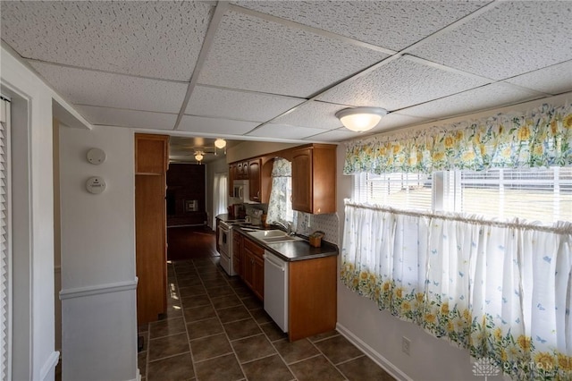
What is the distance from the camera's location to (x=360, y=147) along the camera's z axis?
262 cm

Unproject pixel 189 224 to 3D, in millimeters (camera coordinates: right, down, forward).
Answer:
(-3646, 1272, 10008)

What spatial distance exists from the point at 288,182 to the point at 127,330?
9.34 feet

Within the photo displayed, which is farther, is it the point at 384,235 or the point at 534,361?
the point at 384,235

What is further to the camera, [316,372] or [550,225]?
[316,372]

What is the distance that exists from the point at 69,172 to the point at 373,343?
3.07 metres

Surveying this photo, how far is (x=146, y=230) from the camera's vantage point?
321 cm

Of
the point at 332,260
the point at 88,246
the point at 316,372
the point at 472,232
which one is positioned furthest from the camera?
the point at 332,260

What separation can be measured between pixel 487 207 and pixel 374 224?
0.93 metres

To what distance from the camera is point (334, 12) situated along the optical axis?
2.26 feet

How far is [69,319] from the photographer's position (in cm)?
201

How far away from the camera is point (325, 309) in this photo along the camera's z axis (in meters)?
3.08

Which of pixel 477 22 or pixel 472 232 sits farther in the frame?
pixel 472 232

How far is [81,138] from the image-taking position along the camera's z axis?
79.7 inches

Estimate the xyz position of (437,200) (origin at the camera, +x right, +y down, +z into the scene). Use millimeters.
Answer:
(1168, 79, 2033)

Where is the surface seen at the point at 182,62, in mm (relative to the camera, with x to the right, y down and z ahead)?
(-382, -475, 977)

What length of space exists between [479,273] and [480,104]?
3.41 ft

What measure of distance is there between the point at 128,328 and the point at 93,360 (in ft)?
1.01

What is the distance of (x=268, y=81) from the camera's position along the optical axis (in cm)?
118

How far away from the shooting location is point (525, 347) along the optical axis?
57.2 inches

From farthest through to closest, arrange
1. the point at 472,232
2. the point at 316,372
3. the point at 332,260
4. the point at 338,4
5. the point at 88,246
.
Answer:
the point at 332,260 > the point at 316,372 > the point at 88,246 > the point at 472,232 > the point at 338,4

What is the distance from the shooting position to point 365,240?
261 cm

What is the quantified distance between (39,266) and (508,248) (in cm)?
236
